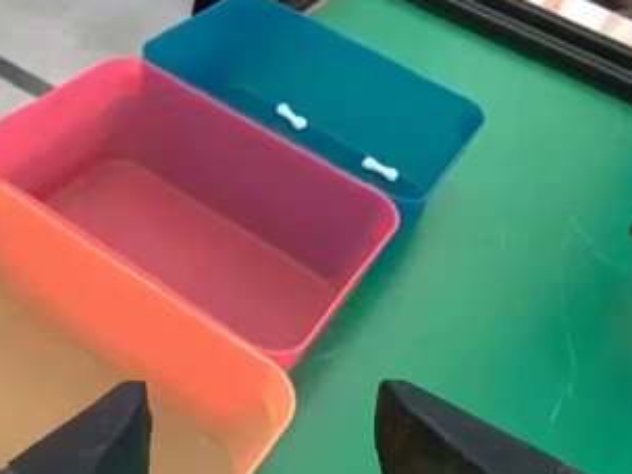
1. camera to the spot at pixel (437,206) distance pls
~48.0 centimetres
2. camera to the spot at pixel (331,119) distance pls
~48.7 centimetres
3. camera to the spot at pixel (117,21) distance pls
~194.2 centimetres
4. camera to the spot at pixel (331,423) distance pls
~33.5 centimetres
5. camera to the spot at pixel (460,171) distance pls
~51.5 centimetres
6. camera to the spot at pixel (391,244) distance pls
~43.1 centimetres
